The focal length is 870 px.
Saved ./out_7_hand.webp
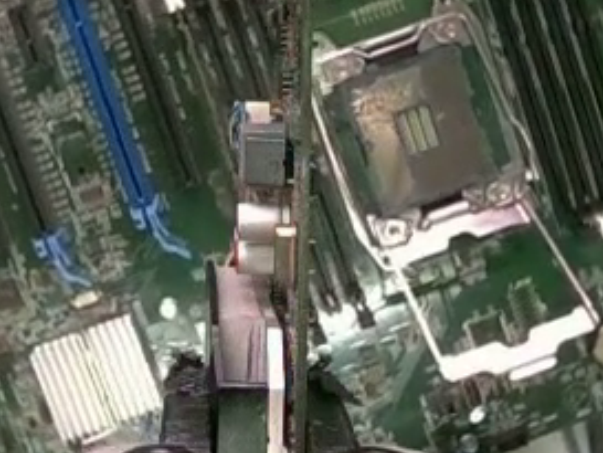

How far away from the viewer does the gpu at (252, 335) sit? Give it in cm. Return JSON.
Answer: {"estimate_cm": 14.5}
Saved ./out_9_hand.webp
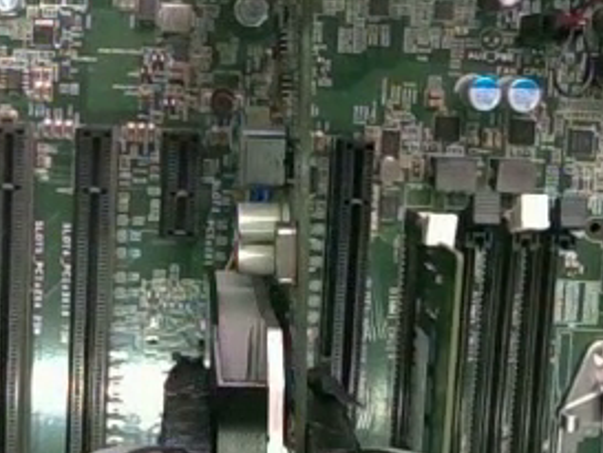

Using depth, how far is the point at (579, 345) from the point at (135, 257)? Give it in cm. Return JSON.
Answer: {"estimate_cm": 11.3}
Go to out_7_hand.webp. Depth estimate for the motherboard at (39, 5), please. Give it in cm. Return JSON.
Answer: {"estimate_cm": 33.3}
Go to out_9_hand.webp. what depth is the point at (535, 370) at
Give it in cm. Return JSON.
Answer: {"estimate_cm": 22.9}
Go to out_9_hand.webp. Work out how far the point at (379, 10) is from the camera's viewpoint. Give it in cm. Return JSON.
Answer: {"estimate_cm": 21.0}
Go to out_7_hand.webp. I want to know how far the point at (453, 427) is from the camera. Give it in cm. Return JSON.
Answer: {"estimate_cm": 38.8}
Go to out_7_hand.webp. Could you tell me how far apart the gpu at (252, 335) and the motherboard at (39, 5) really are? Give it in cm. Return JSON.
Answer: {"estimate_cm": 23.6}
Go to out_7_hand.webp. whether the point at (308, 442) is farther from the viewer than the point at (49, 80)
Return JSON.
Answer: {"estimate": false}
